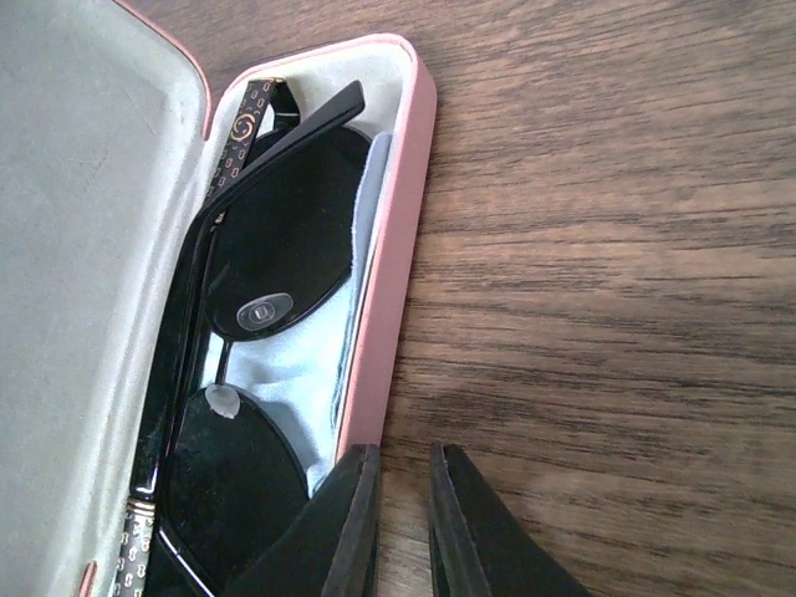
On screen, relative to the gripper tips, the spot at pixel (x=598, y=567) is lower.
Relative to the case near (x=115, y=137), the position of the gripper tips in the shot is lower.
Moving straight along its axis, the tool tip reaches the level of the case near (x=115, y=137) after 6.3 cm.
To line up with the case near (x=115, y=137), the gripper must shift left.
